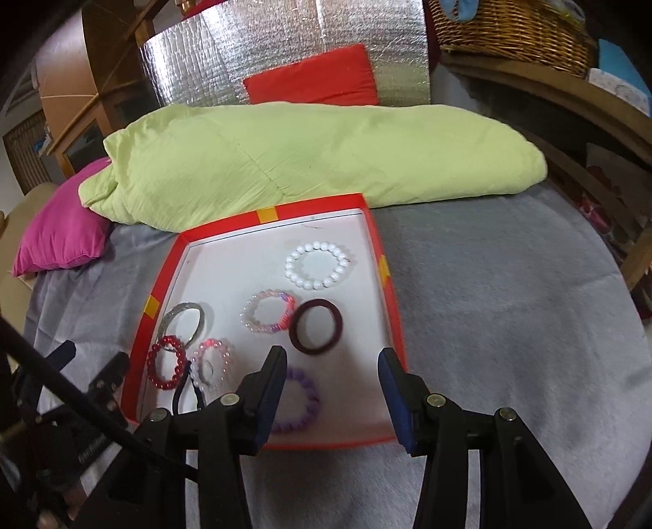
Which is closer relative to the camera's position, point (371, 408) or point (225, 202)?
point (371, 408)

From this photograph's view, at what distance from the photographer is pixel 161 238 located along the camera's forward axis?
15.52 inches

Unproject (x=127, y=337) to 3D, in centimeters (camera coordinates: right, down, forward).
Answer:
(-27.6, 6.9, 25.4)

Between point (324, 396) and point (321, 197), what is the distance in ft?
0.83

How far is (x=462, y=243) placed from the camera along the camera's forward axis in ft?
0.86

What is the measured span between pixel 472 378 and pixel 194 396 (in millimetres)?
243

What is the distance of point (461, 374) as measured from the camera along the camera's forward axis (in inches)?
6.82

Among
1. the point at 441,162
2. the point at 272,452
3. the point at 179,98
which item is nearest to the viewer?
the point at 272,452

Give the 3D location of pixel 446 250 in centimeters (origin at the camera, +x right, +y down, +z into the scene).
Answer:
(13.0, -4.1, 25.9)

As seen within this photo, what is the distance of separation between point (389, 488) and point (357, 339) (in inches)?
4.83

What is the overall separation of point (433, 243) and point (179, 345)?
301mm

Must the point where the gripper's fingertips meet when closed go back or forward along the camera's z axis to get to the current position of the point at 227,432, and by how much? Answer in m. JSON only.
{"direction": "back", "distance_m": 0.068}

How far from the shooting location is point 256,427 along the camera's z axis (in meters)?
0.07

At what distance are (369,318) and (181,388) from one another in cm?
18.3

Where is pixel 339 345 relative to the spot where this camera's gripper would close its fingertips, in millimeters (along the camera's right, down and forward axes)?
(7, 12, 73)

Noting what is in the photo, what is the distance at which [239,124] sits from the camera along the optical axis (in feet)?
0.95

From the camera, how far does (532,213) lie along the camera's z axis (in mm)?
274

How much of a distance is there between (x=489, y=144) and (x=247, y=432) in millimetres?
393

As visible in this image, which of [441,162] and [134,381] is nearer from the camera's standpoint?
[134,381]

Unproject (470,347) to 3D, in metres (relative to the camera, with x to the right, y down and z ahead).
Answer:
(0.120, 0.051, 0.187)

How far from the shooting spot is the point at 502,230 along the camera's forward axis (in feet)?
0.87

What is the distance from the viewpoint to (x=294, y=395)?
0.18m

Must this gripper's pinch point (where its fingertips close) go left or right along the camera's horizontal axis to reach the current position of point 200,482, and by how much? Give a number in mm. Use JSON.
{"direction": "left", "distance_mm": 34}

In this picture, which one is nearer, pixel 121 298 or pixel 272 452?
pixel 272 452

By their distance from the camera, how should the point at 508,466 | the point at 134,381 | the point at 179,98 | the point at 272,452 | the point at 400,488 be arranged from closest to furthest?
the point at 508,466, the point at 400,488, the point at 272,452, the point at 134,381, the point at 179,98

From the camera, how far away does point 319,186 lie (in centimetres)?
31.7

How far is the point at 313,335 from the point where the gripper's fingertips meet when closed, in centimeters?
8.3
